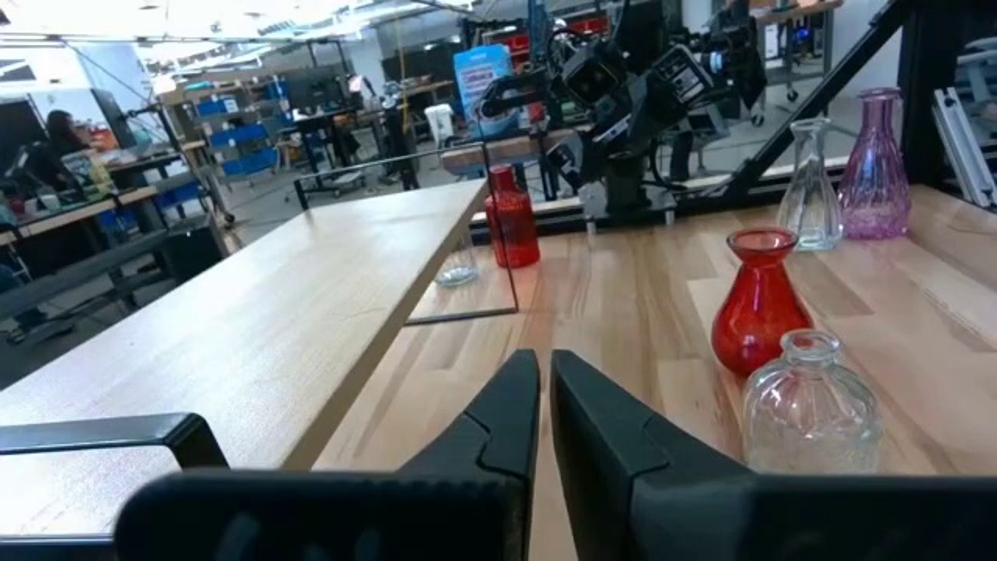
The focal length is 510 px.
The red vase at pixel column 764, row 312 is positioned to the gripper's right.
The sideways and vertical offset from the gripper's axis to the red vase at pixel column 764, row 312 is 17 cm right and 8 cm down.
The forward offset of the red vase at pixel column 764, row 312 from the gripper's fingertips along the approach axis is 21 cm.
